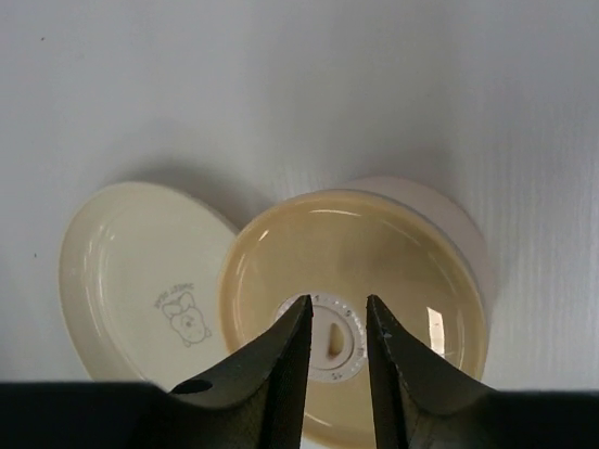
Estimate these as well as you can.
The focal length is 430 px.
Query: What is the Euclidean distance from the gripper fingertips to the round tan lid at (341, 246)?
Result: 0.022 m, roughly.
